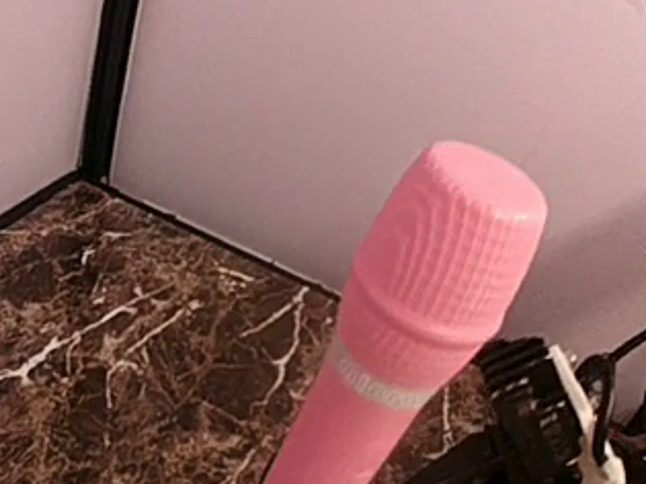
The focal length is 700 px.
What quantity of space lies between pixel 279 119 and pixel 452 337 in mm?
607

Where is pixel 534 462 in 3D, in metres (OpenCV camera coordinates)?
(0.074, 0.076, 0.229)

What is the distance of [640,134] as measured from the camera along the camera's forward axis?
2.055 ft

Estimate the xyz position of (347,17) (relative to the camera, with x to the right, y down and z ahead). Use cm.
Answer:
(2.5, -22.4, 68.0)

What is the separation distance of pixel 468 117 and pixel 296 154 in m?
0.196

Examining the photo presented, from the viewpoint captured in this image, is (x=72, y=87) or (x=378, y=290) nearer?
(x=378, y=290)

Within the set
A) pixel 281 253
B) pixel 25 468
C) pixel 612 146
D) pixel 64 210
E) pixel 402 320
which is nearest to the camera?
pixel 402 320

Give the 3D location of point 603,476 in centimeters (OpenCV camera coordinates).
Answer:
(11.1, 9.1, 25.1)

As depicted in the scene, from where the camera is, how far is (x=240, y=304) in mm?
686

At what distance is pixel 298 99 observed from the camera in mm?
739

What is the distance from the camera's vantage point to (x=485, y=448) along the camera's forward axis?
0.285 meters

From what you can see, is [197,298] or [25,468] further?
[197,298]

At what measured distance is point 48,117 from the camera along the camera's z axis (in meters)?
0.732

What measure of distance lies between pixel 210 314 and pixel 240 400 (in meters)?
0.109

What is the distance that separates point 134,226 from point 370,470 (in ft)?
1.889

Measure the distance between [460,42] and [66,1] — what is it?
401 millimetres

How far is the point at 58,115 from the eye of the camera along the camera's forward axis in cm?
75.1

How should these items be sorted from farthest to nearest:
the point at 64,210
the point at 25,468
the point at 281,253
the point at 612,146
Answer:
the point at 281,253
the point at 64,210
the point at 612,146
the point at 25,468

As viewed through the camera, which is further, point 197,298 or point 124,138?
point 124,138

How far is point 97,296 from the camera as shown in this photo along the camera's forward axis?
0.635 m

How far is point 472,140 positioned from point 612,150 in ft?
0.461

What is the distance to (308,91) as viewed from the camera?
0.730 m

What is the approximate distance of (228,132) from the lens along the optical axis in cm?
78.6
